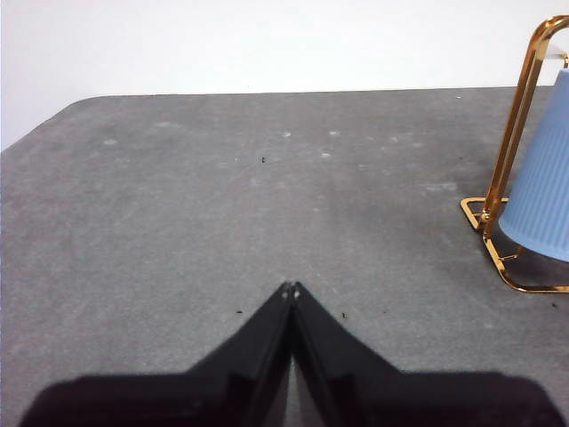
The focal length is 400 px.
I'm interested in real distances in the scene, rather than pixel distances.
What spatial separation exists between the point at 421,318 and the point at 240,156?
305 mm

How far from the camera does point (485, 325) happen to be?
0.884 ft

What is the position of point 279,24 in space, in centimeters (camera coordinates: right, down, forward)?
(-1.9, -30.9, 66.0)

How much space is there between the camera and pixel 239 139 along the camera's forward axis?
0.543m

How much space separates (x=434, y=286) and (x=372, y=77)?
0.501 m

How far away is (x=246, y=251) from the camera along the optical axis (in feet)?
1.117

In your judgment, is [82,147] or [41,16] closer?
[82,147]

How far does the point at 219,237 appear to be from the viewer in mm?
357

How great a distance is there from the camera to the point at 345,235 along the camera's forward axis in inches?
14.05

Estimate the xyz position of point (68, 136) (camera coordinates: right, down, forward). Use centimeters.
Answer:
(-30.9, -10.8, 56.5)

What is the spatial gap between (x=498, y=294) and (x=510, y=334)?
3.6cm

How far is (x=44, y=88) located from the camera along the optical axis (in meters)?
0.710

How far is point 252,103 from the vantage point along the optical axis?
2.184ft

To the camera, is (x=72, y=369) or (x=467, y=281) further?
(x=467, y=281)

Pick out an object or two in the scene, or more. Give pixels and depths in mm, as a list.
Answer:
- rack (512, 141): 303 mm
- blue cup (543, 186): 253 mm

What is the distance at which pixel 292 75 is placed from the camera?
702 millimetres

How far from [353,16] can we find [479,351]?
0.571m

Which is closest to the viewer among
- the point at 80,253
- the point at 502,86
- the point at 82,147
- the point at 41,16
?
the point at 80,253
